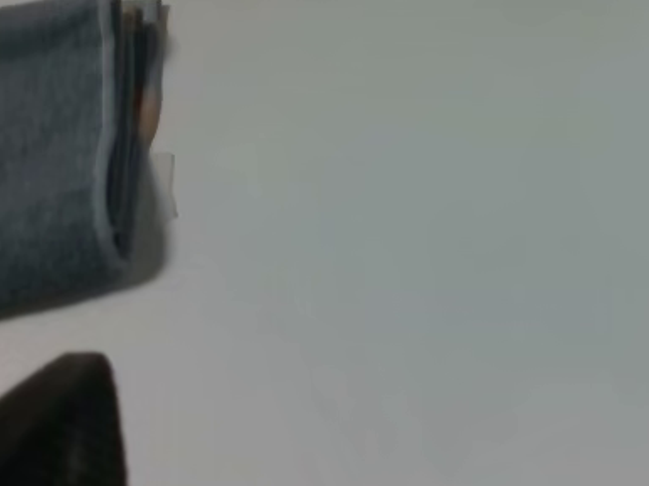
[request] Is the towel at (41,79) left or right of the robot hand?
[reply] Left.
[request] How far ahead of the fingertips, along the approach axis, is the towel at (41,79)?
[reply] 38.0 cm.
